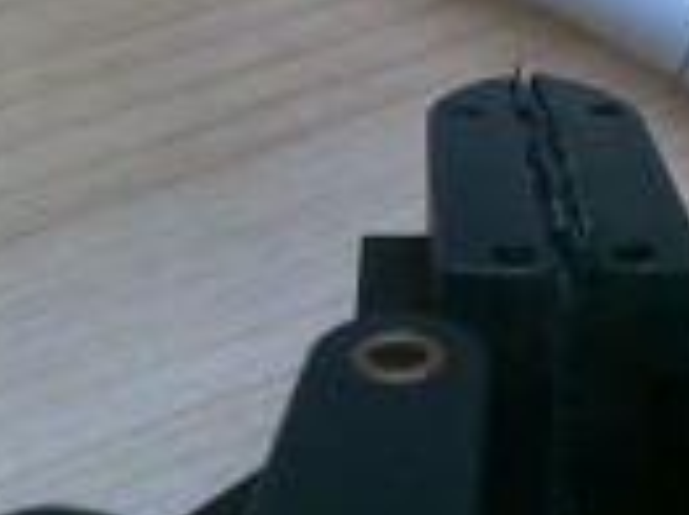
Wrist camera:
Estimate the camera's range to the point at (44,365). 13.1 cm
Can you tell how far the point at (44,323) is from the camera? 13.3 cm
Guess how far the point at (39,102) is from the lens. 14.2 cm
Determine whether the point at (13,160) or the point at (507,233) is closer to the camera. The point at (507,233)
